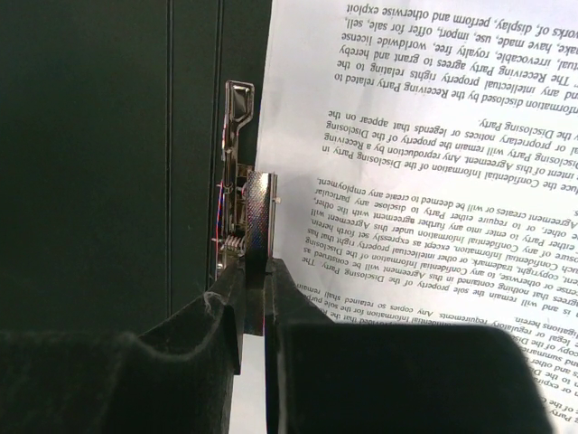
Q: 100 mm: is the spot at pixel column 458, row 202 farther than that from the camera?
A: Yes.
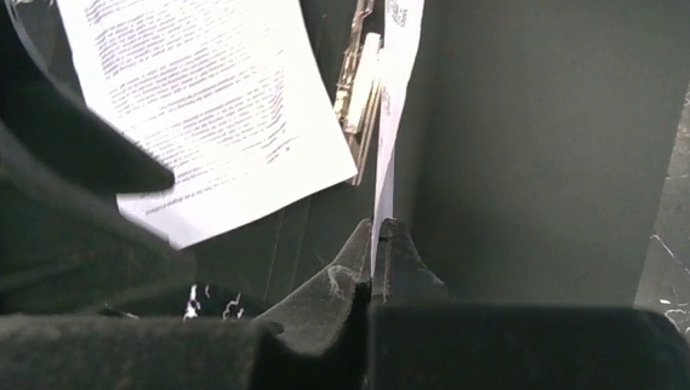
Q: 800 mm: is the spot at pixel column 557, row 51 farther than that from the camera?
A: No.
